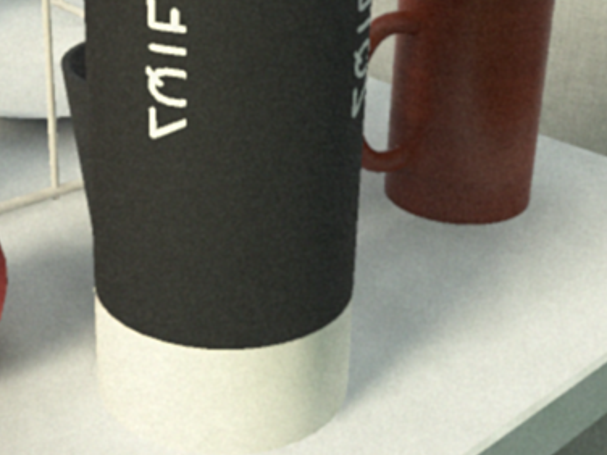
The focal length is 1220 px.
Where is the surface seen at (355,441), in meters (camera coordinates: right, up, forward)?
(0.017, -0.070, 0.406)

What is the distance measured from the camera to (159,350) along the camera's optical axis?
0.38 meters

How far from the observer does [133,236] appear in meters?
0.37

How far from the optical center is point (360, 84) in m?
0.37

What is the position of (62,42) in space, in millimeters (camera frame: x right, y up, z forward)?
(-144, 111, 719)

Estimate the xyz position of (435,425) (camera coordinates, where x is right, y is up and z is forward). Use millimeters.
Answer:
(44, -66, 416)

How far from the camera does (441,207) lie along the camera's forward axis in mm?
547

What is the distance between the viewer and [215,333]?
375 millimetres

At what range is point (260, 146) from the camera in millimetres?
348

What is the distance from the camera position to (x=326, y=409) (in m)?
0.41

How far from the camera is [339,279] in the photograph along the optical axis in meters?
0.39

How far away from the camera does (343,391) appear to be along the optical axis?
1.383 feet
